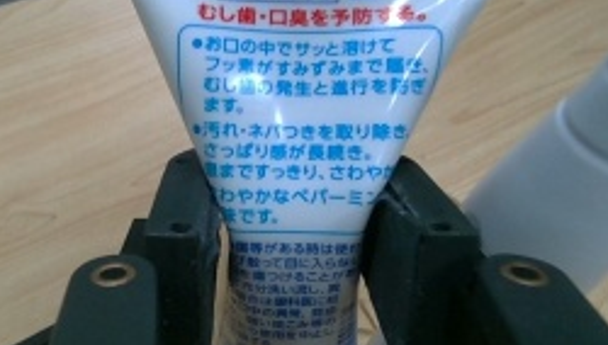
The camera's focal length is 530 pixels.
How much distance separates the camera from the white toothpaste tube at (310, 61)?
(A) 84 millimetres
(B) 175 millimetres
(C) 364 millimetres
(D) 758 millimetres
(A) 84 millimetres
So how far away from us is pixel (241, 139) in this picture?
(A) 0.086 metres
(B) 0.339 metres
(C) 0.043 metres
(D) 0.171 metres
(A) 0.086 metres
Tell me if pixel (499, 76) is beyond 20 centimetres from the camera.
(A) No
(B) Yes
(B) Yes
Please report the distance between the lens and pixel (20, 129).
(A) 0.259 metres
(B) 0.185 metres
(A) 0.259 metres
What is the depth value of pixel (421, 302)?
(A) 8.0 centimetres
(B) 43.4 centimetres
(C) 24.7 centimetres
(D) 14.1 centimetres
(A) 8.0 centimetres
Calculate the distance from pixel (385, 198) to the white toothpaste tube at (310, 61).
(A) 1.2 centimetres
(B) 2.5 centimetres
(B) 2.5 centimetres
